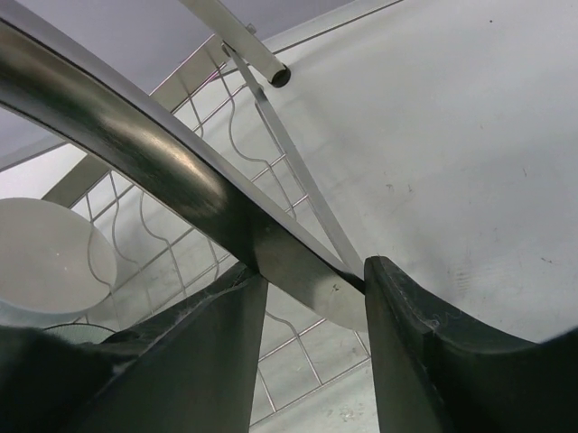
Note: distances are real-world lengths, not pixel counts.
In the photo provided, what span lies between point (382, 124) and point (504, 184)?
0.11 meters

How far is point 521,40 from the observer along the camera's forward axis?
27.7 cm

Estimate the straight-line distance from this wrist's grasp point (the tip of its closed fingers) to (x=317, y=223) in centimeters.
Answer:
17.9

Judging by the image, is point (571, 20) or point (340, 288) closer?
point (340, 288)

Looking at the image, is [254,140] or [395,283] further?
[254,140]

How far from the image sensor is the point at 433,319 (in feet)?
0.27

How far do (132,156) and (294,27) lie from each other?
34.9 cm

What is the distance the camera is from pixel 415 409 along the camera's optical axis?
7.6 cm

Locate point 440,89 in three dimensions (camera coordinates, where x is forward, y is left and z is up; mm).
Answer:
(301, -120, 101)

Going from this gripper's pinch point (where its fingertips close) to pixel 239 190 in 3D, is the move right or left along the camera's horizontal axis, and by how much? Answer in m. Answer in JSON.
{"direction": "left", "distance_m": 0.023}

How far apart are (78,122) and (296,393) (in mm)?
271

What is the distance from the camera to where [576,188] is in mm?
237

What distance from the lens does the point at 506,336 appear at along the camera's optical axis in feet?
0.24

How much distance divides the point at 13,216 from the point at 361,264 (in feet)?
1.07

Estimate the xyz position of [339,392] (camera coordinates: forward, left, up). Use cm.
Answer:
(28.6, -3.7, -13.0)

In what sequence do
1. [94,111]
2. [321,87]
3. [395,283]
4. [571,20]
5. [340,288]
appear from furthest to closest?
[321,87]
[571,20]
[340,288]
[395,283]
[94,111]

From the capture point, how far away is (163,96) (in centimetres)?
37.4

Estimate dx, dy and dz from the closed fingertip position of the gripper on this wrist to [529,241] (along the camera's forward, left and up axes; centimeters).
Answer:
(9.5, -14.9, 0.2)

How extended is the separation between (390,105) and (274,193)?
0.415 feet

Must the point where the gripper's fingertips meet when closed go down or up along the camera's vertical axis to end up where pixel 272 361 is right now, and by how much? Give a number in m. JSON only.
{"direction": "down", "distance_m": 0.099}

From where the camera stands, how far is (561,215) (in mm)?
238

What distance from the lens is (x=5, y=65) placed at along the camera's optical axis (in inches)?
3.15

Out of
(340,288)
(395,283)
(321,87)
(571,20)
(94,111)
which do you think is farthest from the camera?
(321,87)

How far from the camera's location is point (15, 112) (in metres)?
0.09

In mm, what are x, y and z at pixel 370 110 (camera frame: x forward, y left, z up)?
(329, -70, 90)

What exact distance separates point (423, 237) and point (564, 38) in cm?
17.5

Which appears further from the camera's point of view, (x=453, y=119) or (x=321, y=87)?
(x=321, y=87)
